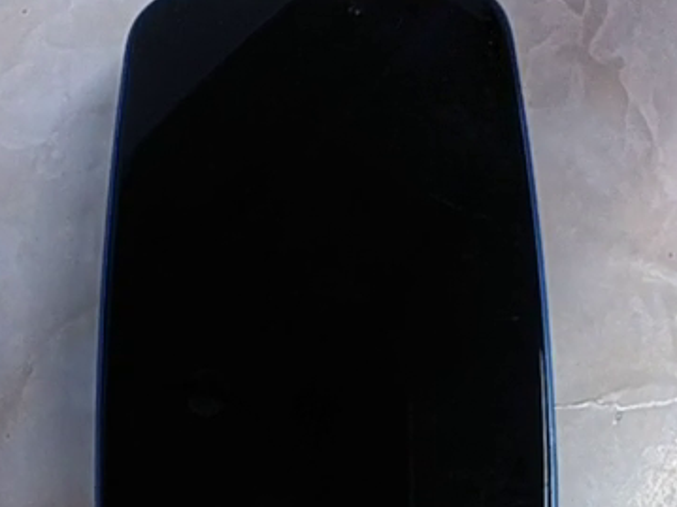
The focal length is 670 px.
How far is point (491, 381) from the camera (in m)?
0.10
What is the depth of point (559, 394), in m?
0.14
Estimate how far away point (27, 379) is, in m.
0.14
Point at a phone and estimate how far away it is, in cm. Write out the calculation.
Position in the image: (325, 458)
Edges: (102, 353), (547, 353)
Apparent size = 547 - 102 = 445 px
True size: about 7.0 cm
Depth = focal length * true size / apparent size = 670 * 7.0 / 445 = 10.5 cm
